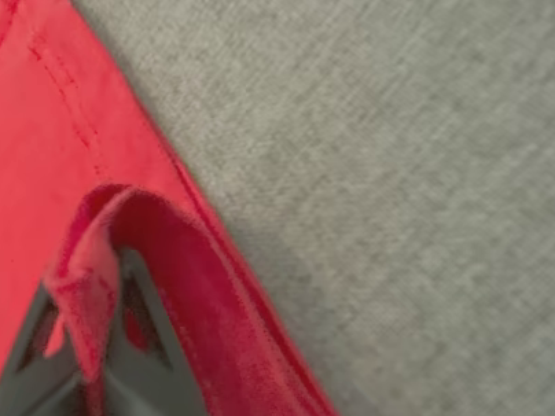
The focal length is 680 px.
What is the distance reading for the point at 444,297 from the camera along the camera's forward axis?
93 millimetres

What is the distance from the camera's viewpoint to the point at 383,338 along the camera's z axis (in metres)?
0.096

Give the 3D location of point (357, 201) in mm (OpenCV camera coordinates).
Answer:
(11, -1, 103)

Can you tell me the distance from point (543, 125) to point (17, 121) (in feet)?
0.402

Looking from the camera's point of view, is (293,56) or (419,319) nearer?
(419,319)

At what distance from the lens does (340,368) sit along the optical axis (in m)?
0.098

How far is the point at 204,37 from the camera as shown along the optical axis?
0.134m

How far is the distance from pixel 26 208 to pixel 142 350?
83 millimetres

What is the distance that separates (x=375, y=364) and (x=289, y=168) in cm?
3.3

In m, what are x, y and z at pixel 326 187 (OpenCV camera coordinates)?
(0.007, -0.003, 0.107)

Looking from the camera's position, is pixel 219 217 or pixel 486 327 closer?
pixel 486 327

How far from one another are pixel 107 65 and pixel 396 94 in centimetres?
6.8

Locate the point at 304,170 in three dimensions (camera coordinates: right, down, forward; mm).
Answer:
(4, -6, 111)

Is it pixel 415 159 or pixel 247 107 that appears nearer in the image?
pixel 415 159

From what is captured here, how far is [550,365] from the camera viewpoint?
0.276 ft

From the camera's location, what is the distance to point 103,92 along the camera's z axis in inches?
5.63

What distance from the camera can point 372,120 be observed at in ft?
0.347

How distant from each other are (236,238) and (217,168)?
15 millimetres

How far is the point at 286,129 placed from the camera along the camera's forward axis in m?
0.115

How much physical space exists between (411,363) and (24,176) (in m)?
0.102

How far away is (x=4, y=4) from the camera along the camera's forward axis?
0.189m
